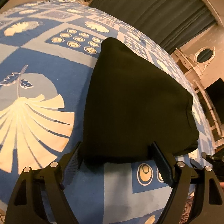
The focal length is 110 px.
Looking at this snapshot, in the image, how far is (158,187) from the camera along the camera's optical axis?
12.9 centimetres

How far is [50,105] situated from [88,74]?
0.289 feet

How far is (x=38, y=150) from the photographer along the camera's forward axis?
8.1 cm

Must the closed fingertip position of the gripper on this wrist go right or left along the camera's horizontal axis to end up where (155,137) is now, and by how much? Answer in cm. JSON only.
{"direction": "right", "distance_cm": 5.4}

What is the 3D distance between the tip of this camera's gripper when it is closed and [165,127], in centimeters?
8.3

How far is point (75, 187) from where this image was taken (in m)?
0.080

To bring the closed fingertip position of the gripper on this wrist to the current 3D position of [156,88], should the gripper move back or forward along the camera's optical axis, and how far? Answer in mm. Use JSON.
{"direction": "forward", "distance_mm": 48}

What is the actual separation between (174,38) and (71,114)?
351.5 centimetres

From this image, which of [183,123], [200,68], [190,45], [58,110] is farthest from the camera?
[190,45]

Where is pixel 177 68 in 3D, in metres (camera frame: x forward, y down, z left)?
(1.095, -0.578, -0.842)

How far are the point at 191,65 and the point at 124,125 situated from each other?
2.734 meters

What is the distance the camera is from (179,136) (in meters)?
0.165

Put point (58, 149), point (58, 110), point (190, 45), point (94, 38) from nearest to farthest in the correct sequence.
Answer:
1. point (58, 149)
2. point (58, 110)
3. point (94, 38)
4. point (190, 45)

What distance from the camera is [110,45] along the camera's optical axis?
0.175 metres

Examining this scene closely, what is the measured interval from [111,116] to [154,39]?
326.3cm

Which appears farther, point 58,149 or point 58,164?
point 58,149

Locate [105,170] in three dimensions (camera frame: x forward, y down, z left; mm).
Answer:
(107, 65, 8)

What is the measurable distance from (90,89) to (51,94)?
0.052 m

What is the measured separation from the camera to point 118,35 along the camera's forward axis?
0.452 metres

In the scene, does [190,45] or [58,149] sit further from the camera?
[190,45]

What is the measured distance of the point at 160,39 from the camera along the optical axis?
2.291m

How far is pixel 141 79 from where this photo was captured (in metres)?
0.162

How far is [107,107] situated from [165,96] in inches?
5.07

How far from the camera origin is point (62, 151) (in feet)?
0.309

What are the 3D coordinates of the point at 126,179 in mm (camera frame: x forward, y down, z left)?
(112, 84, -17)

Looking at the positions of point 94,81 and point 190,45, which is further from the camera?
point 190,45

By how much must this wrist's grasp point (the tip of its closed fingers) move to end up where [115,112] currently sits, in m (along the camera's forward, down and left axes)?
(-0.011, -0.040, 0.002)
